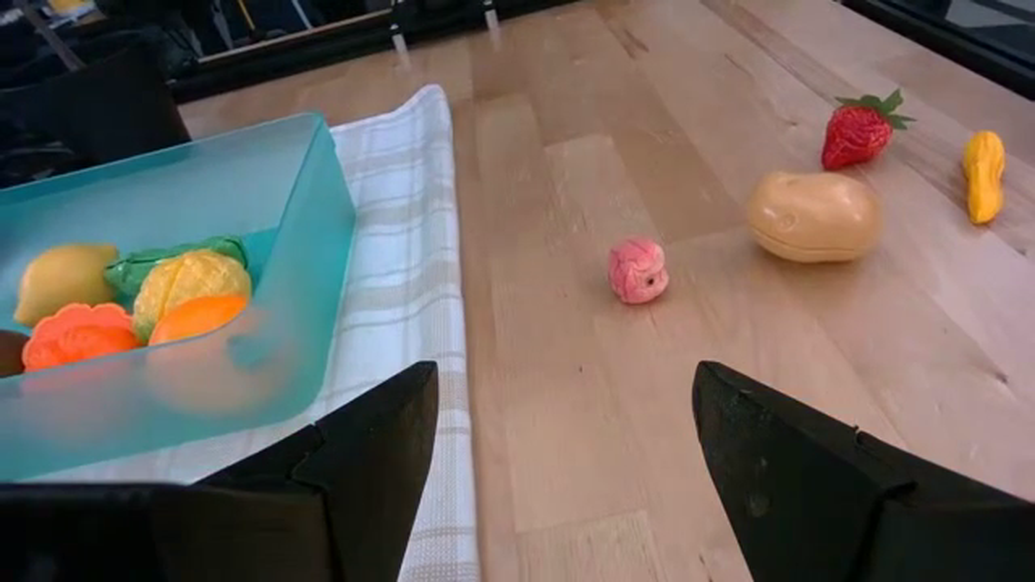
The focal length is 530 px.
which is longer irl, the tan plastic potato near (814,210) or the small pink toy fruit near (637,274)
The tan plastic potato.
in the frame, does the tan plastic potato sit left or right of the small pink toy fruit near (637,274)?
Right.
Seen from the wrist camera, is moving the strawberry near (864,120) toward the small pink toy fruit near (637,274) a move to the right or to the left?
Left.
Measured from the small pink toy fruit near (637,274), is the strawberry near (864,120) up or down in the camera frame?
Up.
Toward the tan plastic potato in the image: is the strawberry near (864,120) moved up or down?
Down.
